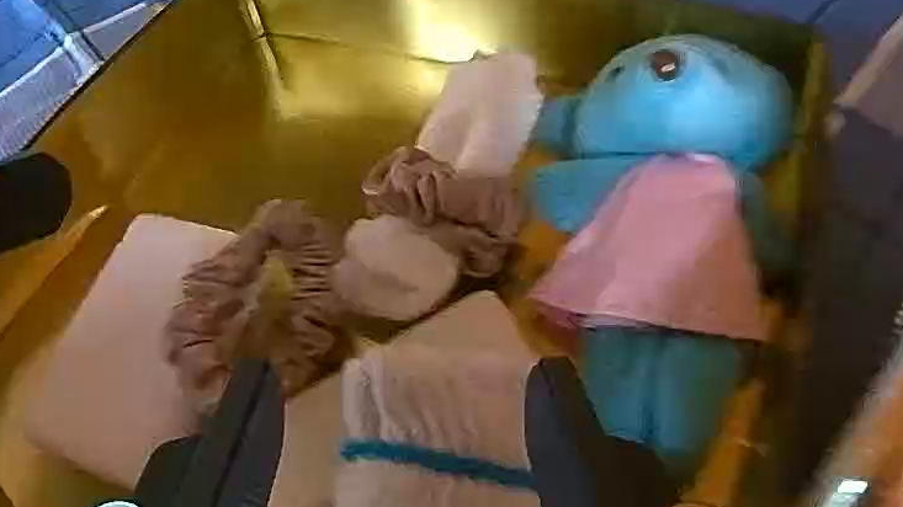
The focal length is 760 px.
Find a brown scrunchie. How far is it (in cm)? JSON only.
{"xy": [469, 217], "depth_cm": 24.4}
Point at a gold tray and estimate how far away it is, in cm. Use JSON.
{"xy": [279, 78], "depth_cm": 35.9}
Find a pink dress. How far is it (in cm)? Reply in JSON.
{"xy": [662, 256], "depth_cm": 21.8}
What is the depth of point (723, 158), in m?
0.226
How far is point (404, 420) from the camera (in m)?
0.171
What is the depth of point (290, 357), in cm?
23.2
